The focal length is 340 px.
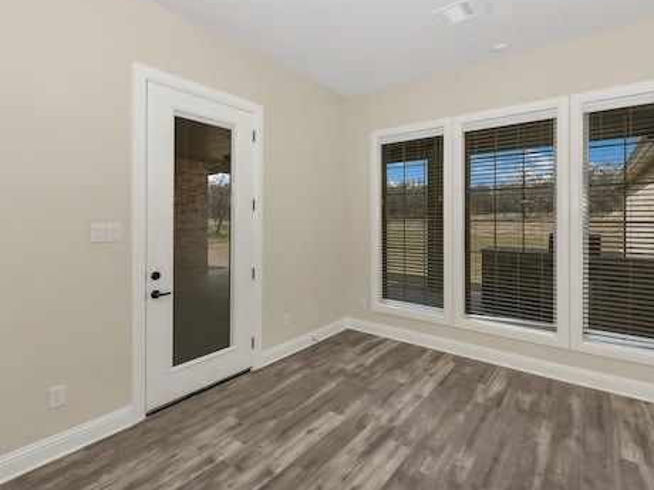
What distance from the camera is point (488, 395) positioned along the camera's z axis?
9.00 feet

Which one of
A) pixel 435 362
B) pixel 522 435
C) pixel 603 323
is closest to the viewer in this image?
pixel 522 435

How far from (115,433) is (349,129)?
3853 millimetres

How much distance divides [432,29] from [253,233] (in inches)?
95.7

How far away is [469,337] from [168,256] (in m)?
2.98

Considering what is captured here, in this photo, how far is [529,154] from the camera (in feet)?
10.2

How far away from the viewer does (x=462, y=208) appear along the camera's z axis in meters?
3.53

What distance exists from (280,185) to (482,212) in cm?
216

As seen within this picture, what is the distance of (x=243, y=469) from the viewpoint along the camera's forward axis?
2.09 meters

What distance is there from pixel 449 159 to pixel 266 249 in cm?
218

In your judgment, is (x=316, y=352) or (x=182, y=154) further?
(x=316, y=352)

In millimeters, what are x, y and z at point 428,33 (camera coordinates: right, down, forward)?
(894, -1832, 2810)

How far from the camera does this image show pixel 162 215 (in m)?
2.74

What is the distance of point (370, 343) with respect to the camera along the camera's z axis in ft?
13.2

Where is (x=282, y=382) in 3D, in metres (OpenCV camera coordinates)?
(-0.37, 1.23, 3.14)

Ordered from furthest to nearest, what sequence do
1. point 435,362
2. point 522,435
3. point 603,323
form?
1. point 435,362
2. point 603,323
3. point 522,435

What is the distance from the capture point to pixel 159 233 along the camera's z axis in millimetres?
2733

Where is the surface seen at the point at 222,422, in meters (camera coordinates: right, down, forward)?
(-0.73, 1.28, 2.59)

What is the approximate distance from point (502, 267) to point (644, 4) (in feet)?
7.80

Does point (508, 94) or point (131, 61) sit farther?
point (508, 94)

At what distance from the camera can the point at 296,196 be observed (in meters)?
3.82

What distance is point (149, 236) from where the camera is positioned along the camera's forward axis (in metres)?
2.68

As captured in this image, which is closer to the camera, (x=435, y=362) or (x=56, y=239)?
(x=56, y=239)
